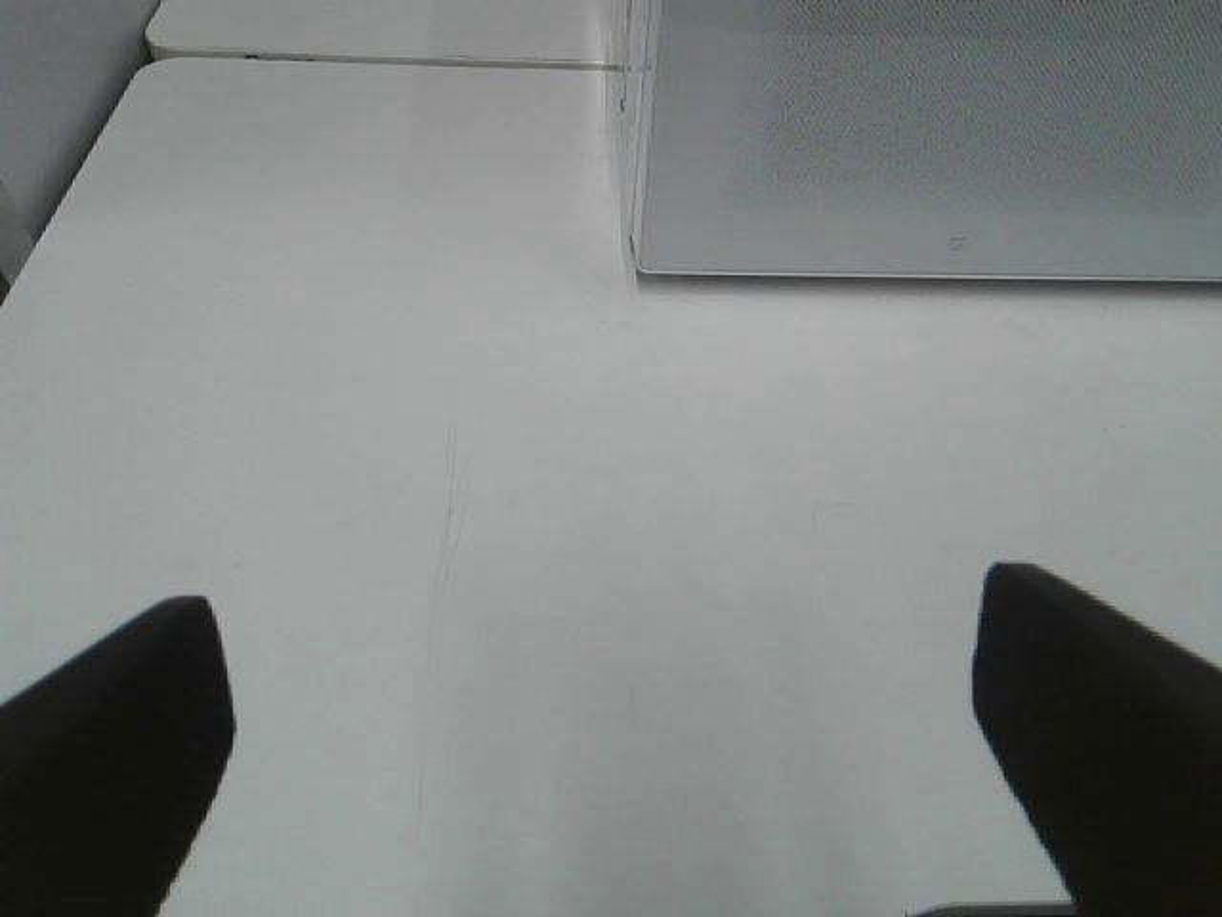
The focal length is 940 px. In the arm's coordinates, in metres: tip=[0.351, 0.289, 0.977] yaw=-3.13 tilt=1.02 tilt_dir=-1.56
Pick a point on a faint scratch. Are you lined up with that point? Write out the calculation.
Faint scratch: at (447, 516)
Going straight down, the gripper lands: below the picture
Gap right in the picture: about -0.068 m
Gap up in the picture: about 0.191 m
Picture right, in the arm's axes = (cos(yaw), sin(yaw)) = (cos(-3.13), sin(-3.13)) = (-1.000, -0.012)
Picture up, in the arm's axes = (-sin(yaw), cos(yaw)) = (0.012, -1.000)
Move = gap right * picture right + gap up * picture up = -0.068 * (-1.000, -0.012) + 0.191 * (0.012, -1.000) = (0.070, -0.190) m
Target = tip + move = (0.351, 0.289) + (0.070, -0.190) = (0.421, 0.099) m
Distance to move = sqrt(0.070^2 + (-0.190)^2) = 0.202 m
Lined up (within 0.02 m)? 0.202 >= 0.02, so no
